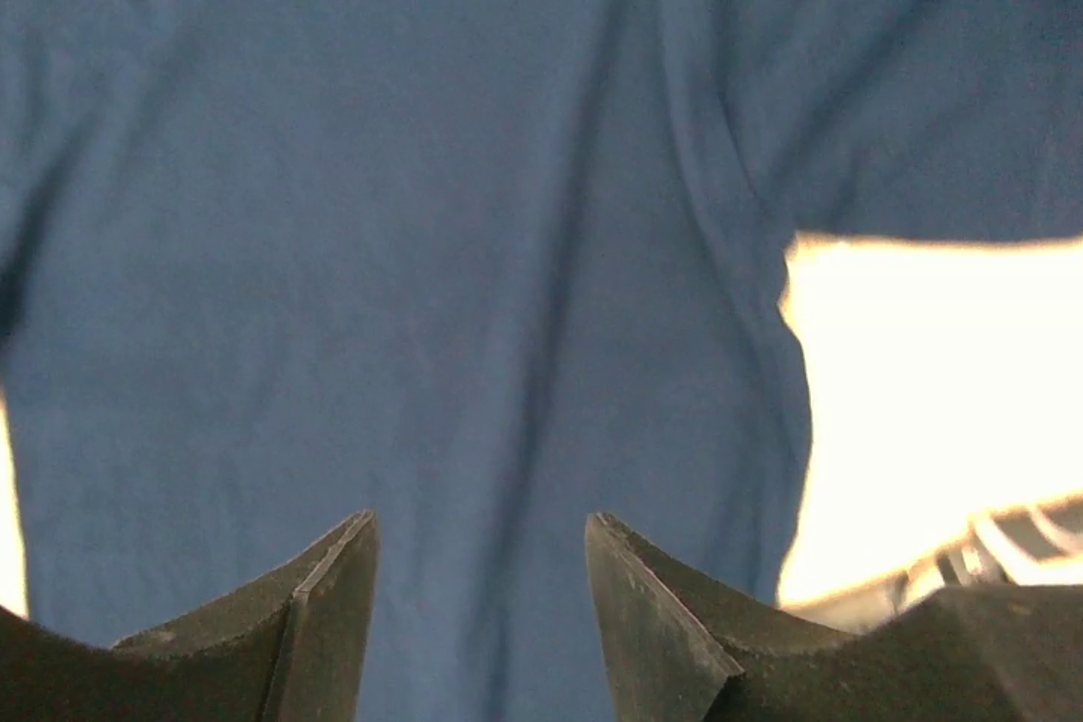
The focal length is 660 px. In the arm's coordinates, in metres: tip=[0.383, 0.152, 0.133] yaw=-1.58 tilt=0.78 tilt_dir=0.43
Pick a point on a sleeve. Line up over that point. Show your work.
Sleeve: at (919, 112)
Spot straight below the gripper: (598, 450)
Gap right in the image ≈ 0.105 m
Gap up in the image ≈ 0.116 m
Image right, in the arm's axes = (cos(yaw), sin(yaw)) = (cos(-1.58), sin(-1.58)) = (-0.009, -1.000)
Image up, in the arm's axes = (-sin(yaw), cos(yaw)) = (1.000, -0.009)
Move = gap right * image right + gap up * image up = 0.105 * (-0.009, -1.000) + 0.116 * (1.000, -0.009) = (0.115, -0.106) m
Goal = tip + move = (0.383, 0.152) + (0.115, -0.106) = (0.498, 0.046) m
Length of the move = sqrt(0.115^2 + (-0.106)^2) = 0.156 m
Already lined up (within 0.02 m)? 0.156 >= 0.02, so no
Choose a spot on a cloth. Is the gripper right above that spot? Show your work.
Cloth: at (345, 248)
Spot straight below the gripper: (598, 450)
Gap right in the image ≈ -0.113 m
Gap up in the image ≈ 0.084 m
Image right, in the arm's axes = (cos(yaw), sin(yaw)) = (cos(-1.58), sin(-1.58)) = (-0.009, -1.000)
Image up, in the arm's axes = (-sin(yaw), cos(yaw)) = (1.000, -0.009)
Move = gap right * image right + gap up * image up = -0.113 * (-0.009, -1.000) + 0.084 * (1.000, -0.009) = (0.085, 0.112) m
Goal = tip + move = (0.383, 0.152) + (0.085, 0.112) = (0.468, 0.264) m
Length of the move = sqrt(0.085^2 + 0.112^2) = 0.141 m
Lined up (within 0.02 m)? 0.141 >= 0.02, so no
